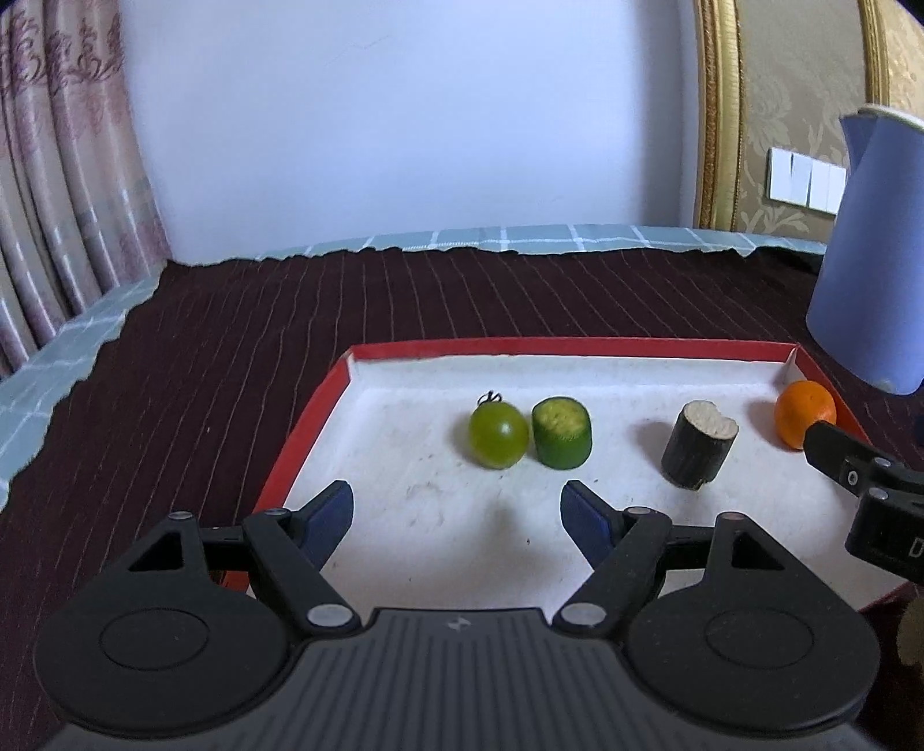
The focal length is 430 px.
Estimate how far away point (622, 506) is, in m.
0.198
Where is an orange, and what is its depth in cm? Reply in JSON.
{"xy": [803, 402], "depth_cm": 19.2}
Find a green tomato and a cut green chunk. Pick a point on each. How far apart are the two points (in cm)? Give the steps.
Green tomato: pixel (498, 431), depth ≈ 21.2 cm
Cut green chunk: pixel (563, 439), depth ≈ 20.7 cm
Offset in the image plane ≈ 3.2 cm
Depth offset = 21.2 - 20.7 = 0.5 cm
Total distance = √(offset in the image plane² + depth offset²) = √(3.2² + 0.5²) = 3.2 cm
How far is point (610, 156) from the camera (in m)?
0.656
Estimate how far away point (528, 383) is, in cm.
27.0
